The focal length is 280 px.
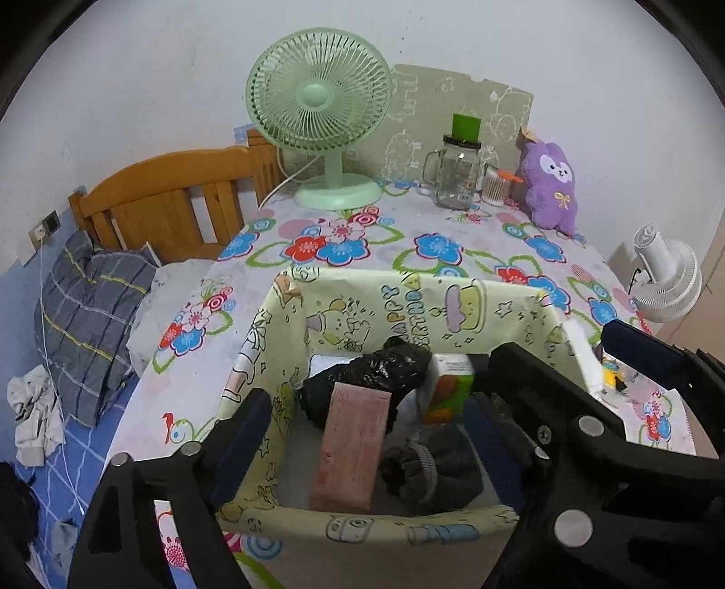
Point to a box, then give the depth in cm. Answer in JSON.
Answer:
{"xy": [363, 295], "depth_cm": 18.8}

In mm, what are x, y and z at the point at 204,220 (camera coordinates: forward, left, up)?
(675, 466, 279)

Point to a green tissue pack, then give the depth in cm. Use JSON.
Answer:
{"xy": [447, 385], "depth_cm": 17.3}

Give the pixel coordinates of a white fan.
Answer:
[666,277]

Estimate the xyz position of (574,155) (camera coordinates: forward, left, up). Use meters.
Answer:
(0.457, -0.521, 0.403)

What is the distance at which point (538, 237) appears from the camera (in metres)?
0.442

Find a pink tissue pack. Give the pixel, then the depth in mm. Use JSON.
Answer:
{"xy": [354, 453], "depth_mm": 161}

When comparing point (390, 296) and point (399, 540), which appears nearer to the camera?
point (399, 540)

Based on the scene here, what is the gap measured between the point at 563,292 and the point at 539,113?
0.451 meters

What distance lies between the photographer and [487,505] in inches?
6.02

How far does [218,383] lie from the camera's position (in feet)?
0.747

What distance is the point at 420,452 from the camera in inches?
5.68

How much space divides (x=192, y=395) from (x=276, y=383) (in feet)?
0.401

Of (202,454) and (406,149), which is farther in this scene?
(406,149)

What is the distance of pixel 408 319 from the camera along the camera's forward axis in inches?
7.83

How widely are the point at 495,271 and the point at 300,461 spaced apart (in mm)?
333

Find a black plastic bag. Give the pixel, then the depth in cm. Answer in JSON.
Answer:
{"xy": [367, 376], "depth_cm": 18.5}

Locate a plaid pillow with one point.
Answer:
(91, 313)

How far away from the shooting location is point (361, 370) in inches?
7.38

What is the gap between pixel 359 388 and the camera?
0.182m

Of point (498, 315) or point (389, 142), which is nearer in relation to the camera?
point (498, 315)

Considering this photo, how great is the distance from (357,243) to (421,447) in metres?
0.305

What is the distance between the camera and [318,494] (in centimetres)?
14.8
